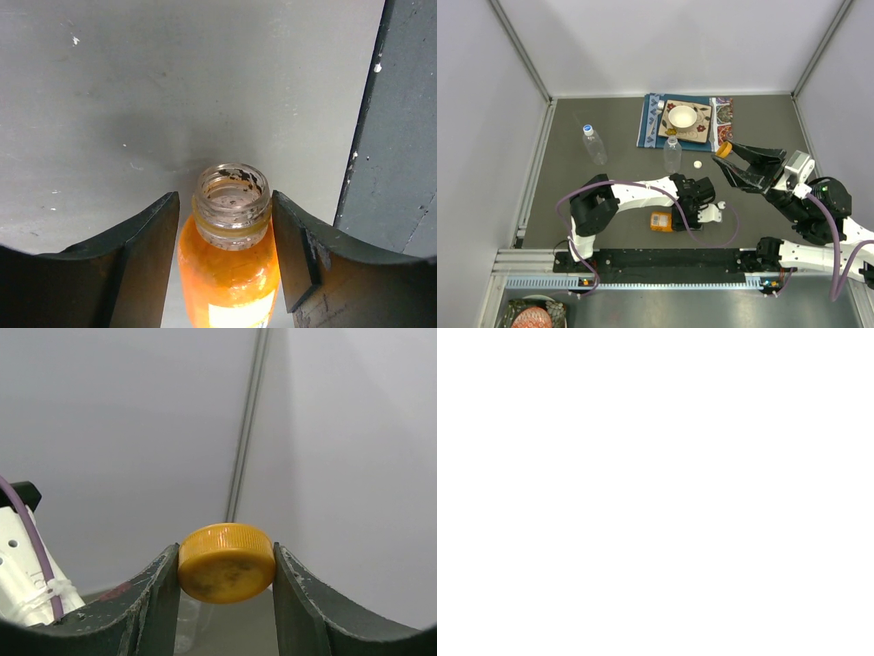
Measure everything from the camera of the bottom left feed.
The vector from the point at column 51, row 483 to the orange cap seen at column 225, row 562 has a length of 0.766 metres.
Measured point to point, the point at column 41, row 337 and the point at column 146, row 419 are 0.272 metres apart.
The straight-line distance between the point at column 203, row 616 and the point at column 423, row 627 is 0.493 metres.
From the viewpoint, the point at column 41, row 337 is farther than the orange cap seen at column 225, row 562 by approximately 0.563 metres.
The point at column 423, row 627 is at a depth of 0.680 metres.
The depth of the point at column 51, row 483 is 0.784 metres.
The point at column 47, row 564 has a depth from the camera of 0.279 metres.
